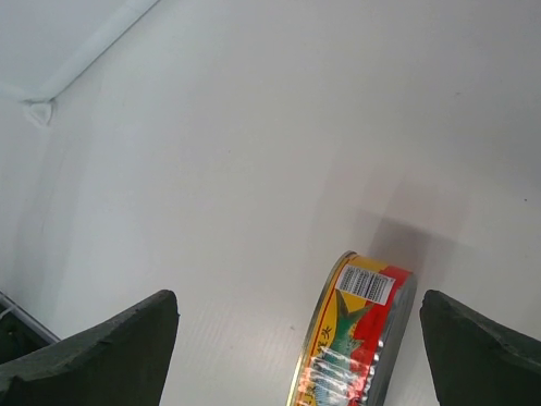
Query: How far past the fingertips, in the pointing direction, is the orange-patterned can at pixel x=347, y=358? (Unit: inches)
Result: 0.9
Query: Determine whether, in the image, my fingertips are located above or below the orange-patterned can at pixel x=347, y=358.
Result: above
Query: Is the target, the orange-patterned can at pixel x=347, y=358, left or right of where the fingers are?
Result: right
